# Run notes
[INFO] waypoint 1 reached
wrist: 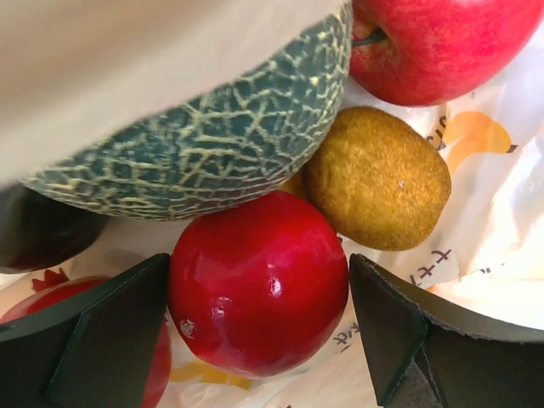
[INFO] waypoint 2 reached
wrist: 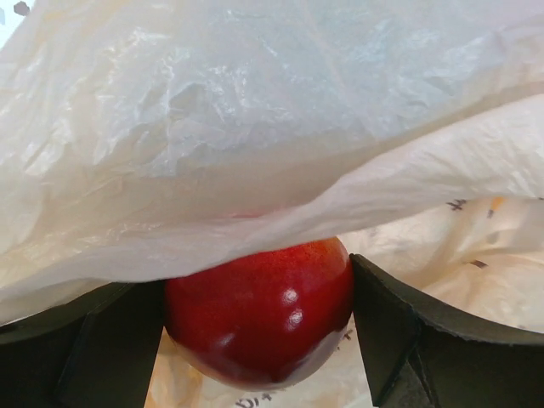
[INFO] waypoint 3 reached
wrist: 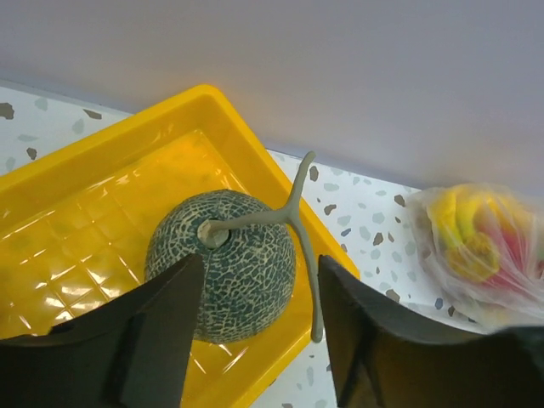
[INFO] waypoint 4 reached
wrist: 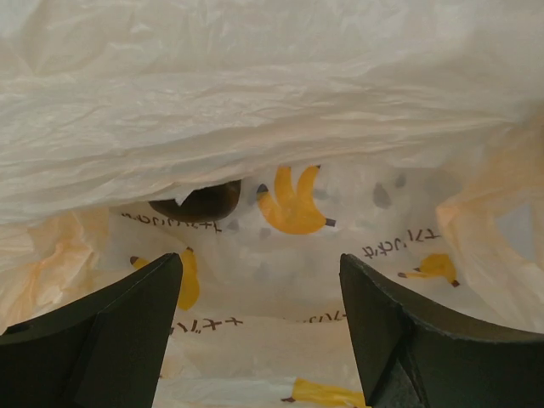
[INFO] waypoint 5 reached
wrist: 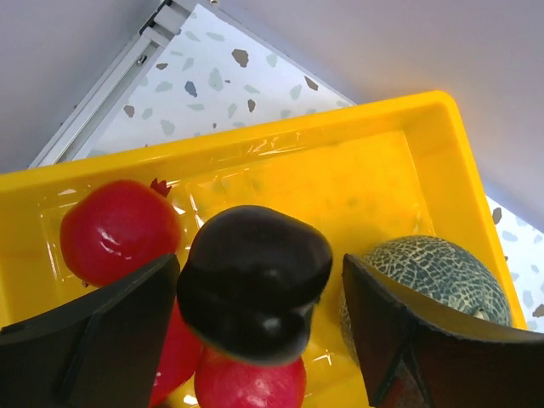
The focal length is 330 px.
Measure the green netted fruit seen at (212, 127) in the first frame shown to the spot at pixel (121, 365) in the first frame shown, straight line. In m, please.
0.079m
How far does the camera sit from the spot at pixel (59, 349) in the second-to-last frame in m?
0.065m
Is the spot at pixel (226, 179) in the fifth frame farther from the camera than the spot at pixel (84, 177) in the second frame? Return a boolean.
true
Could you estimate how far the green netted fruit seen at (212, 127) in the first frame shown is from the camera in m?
0.071m
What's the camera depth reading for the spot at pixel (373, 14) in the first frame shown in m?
0.111m
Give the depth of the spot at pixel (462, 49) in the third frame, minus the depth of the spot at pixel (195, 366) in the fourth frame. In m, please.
0.087m
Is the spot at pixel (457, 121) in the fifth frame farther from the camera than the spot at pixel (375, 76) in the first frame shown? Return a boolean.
true
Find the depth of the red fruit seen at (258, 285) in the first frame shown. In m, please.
0.111m
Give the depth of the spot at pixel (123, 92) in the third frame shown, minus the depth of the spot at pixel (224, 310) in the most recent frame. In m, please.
0.208m
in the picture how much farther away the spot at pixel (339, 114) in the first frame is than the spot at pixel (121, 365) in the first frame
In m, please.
0.042m
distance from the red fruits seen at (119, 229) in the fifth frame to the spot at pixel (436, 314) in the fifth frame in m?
0.189m
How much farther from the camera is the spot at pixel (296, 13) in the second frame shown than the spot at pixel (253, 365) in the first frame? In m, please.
0.073m
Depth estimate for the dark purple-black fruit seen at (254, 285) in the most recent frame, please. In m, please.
0.124m
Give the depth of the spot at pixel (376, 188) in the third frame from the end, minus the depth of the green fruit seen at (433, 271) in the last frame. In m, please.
0.218m
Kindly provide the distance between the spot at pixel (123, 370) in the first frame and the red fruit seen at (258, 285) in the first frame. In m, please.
0.048m
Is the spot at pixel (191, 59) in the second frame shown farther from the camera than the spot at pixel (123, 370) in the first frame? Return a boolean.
true
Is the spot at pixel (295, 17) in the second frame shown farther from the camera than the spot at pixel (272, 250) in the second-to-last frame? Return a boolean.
false
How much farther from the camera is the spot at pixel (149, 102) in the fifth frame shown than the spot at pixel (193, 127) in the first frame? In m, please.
0.222m
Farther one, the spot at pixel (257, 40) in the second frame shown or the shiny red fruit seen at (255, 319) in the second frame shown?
the spot at pixel (257, 40) in the second frame shown
